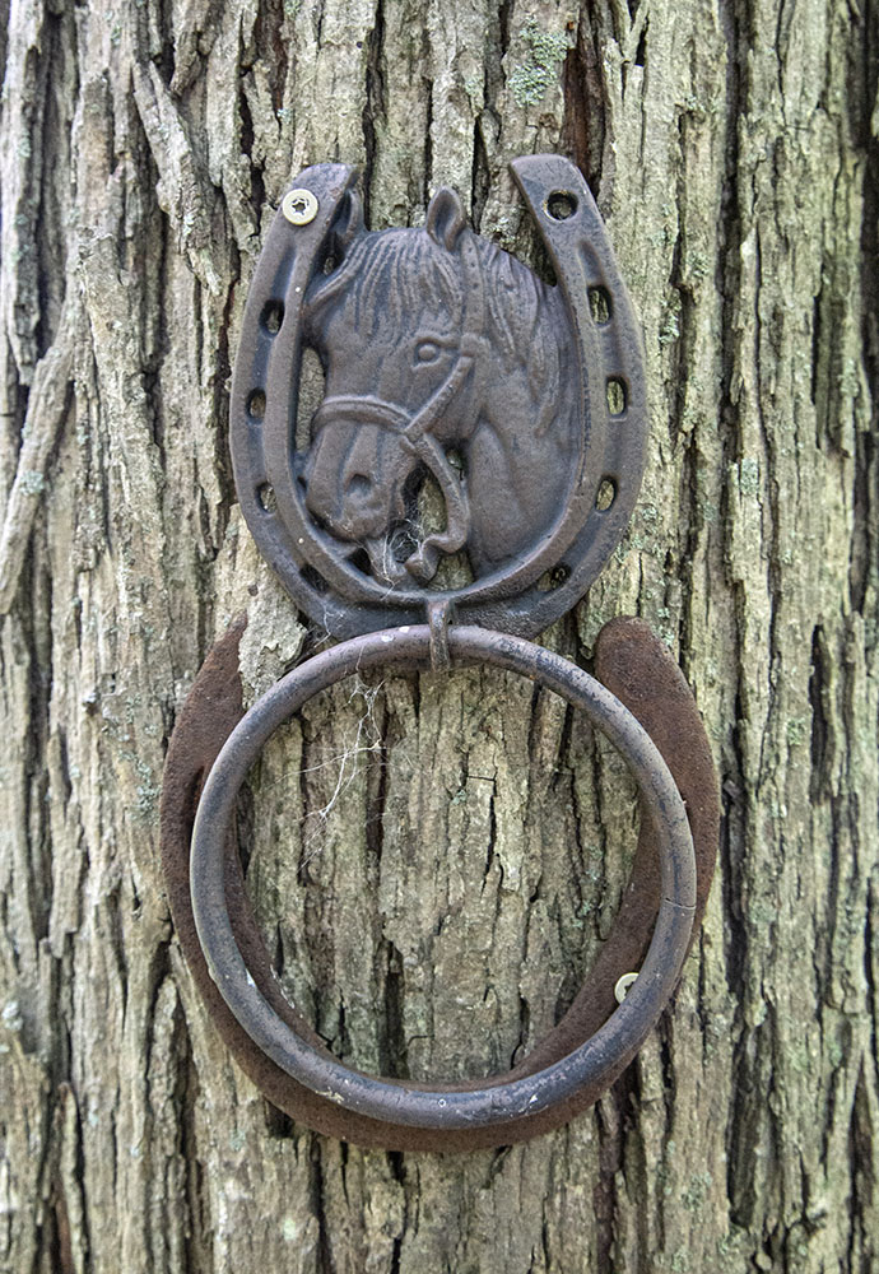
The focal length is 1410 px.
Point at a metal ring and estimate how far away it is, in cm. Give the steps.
Location: (412, 1096)
Opposite edges: (236, 729), (641, 1042)
Size in the image = √((641 - 236)² + (1042 - 729)²) = 512 px
True size ≈ 12.1 cm
Distance from the camera = focal length · true size / size in the image = 1410 · 12.1 / 512 = 33.3 cm
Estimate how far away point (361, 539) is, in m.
0.343
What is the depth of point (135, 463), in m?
0.361
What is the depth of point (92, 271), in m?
0.360
